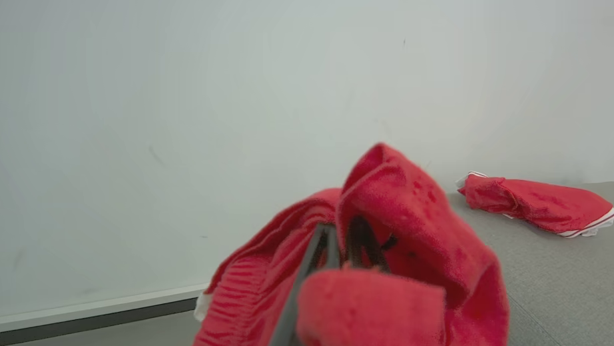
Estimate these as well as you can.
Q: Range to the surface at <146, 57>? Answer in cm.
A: Around 47.1 centimeters.
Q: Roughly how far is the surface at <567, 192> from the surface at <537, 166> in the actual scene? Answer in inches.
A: They're about 20.8 inches apart.
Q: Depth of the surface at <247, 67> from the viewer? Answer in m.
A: Estimated at 0.526 meters.
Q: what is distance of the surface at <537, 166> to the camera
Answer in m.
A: 0.982 meters from the camera.
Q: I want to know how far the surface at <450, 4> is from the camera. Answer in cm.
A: The surface at <450, 4> sits about 60.5 centimeters away.
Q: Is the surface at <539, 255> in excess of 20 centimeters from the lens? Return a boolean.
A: true
